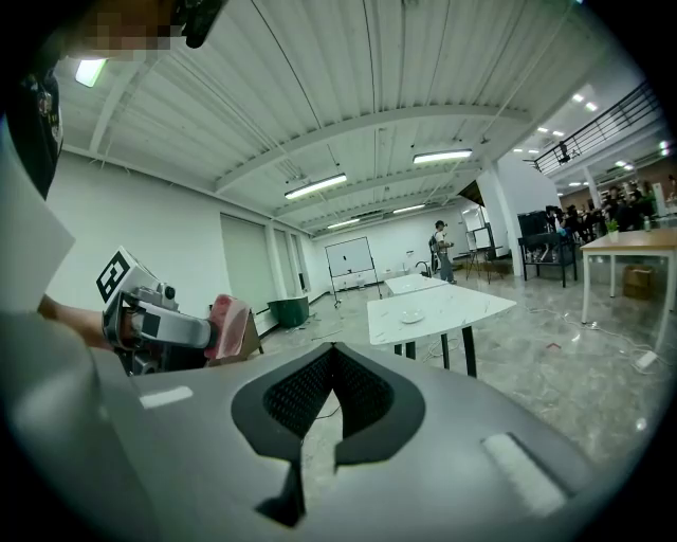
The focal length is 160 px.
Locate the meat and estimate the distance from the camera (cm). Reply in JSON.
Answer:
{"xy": [224, 323], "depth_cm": 12.3}

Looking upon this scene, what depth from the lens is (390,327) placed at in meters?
0.72

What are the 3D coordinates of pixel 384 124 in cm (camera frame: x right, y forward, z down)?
(60.9, 162.5, -183.2)

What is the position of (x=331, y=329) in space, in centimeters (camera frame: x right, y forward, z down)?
(-10.7, 283.0, 117.6)

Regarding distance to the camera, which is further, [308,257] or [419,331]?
[308,257]

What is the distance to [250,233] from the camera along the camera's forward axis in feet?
11.63

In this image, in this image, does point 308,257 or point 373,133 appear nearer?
point 373,133

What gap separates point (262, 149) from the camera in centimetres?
189.1

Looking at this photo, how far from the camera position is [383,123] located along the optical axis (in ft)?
5.25

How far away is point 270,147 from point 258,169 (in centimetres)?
36.6

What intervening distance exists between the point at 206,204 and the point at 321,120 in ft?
7.58

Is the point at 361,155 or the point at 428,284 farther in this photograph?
the point at 361,155

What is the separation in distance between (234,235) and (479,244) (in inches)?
212.90

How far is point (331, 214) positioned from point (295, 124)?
354.1 cm

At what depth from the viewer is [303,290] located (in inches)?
204.63

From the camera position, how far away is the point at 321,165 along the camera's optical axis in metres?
2.66

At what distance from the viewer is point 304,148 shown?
6.107 ft

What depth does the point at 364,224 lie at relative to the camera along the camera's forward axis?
5.22m
